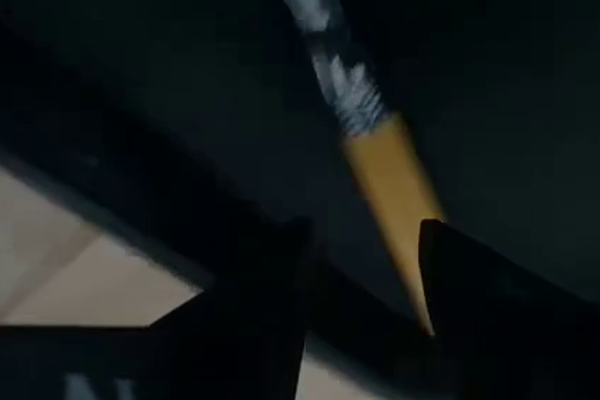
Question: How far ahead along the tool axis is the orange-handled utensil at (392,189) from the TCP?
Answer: Something like 1.6cm.

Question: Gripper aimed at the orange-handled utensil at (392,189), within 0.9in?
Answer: yes

